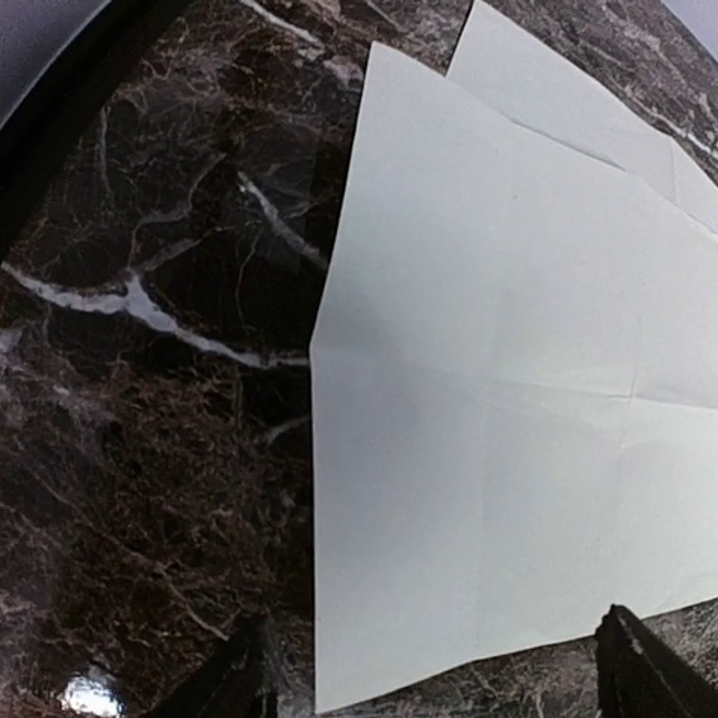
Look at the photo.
which way to nudge the arm for the sheet at 547,422, left or right

That's right.

How far must you still advance to be level with the sheet at 547,422, in centimetres?

Around 9.3 cm to go.

